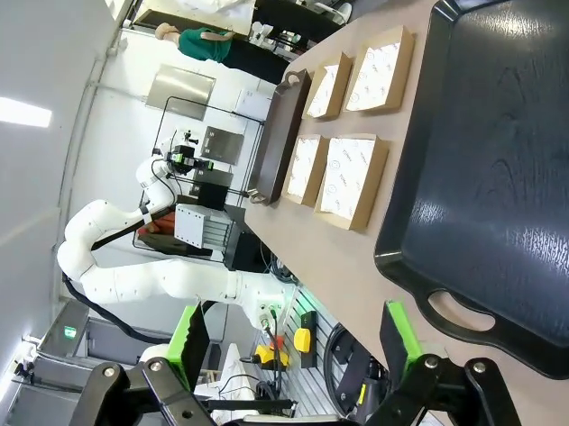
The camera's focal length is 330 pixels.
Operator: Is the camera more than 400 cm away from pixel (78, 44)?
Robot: No
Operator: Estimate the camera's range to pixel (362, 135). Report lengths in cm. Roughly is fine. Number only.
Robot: 49
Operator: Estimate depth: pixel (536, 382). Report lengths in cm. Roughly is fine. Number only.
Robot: 18
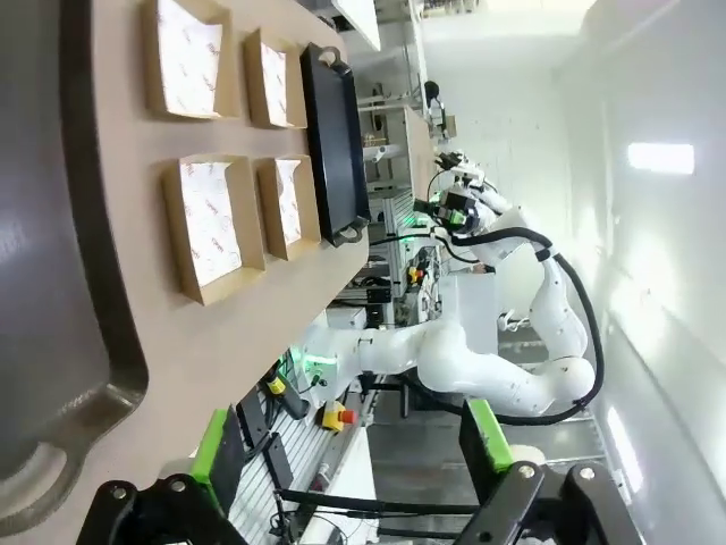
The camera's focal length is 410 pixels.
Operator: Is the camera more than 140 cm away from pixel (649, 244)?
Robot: Yes
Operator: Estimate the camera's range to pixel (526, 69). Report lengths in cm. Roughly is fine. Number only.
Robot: 369
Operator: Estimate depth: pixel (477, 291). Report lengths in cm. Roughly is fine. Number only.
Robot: 275
